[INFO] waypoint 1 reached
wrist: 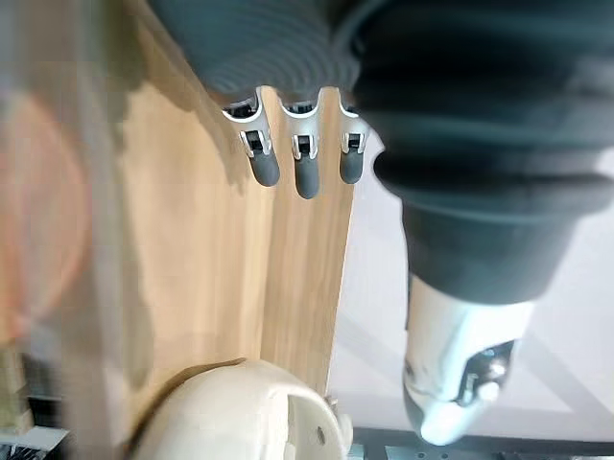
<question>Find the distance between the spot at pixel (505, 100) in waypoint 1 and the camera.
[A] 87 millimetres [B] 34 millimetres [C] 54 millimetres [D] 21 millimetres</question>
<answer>B</answer>
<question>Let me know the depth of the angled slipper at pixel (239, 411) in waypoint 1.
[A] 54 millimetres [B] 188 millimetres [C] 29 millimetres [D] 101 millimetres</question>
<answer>D</answer>
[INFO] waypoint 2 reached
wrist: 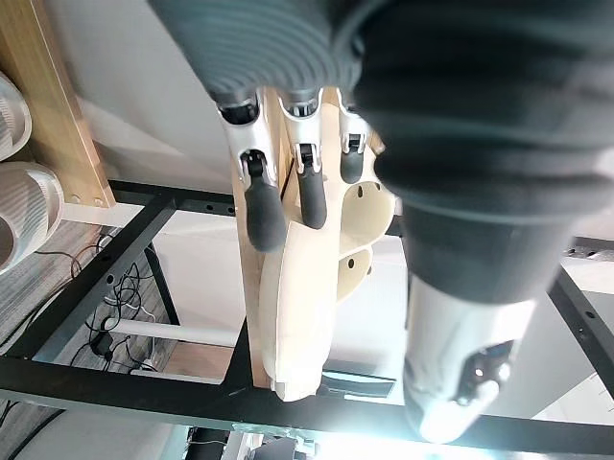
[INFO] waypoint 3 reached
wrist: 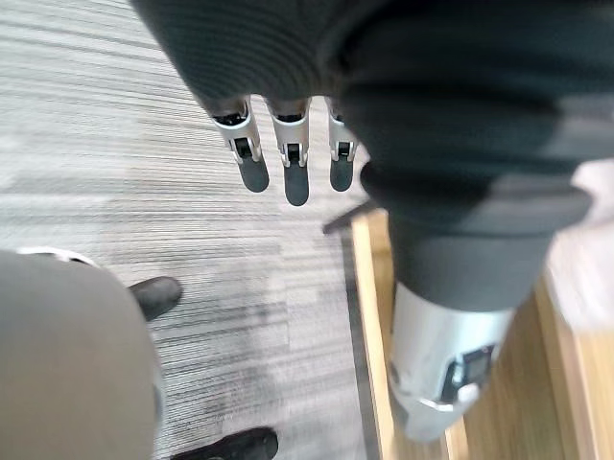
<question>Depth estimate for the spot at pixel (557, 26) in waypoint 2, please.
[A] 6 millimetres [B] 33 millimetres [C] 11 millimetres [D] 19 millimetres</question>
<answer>B</answer>
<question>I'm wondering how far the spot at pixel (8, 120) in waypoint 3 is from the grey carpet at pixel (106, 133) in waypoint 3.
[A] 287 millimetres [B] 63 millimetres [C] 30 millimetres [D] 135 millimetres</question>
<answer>D</answer>
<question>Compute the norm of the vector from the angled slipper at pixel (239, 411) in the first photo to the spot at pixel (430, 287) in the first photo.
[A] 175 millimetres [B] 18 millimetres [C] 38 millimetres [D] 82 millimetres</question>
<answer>D</answer>
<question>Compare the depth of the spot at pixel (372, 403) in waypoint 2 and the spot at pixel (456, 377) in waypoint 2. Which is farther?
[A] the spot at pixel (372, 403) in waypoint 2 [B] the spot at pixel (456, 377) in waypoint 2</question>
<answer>A</answer>
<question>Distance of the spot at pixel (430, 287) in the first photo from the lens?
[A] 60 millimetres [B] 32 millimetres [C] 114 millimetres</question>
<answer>A</answer>
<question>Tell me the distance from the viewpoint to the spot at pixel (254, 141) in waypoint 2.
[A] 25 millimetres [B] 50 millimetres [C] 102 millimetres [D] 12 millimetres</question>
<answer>C</answer>
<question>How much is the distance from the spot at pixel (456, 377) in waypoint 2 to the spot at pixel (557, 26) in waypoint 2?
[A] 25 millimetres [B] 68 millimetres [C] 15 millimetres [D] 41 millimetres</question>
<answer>B</answer>
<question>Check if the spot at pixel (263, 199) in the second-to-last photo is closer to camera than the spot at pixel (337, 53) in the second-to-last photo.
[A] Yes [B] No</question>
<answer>B</answer>
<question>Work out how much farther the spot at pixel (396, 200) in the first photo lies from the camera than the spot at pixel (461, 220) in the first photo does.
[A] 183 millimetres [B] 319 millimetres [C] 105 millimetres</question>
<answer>B</answer>
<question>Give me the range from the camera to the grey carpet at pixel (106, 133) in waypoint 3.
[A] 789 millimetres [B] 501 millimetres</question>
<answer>B</answer>
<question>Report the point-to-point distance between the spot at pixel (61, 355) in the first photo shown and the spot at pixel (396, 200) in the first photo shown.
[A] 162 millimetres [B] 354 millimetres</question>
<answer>B</answer>
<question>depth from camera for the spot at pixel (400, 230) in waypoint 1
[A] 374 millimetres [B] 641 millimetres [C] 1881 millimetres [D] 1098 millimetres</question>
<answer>A</answer>
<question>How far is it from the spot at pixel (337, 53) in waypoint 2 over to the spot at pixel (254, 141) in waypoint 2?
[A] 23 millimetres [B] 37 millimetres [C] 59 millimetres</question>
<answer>C</answer>
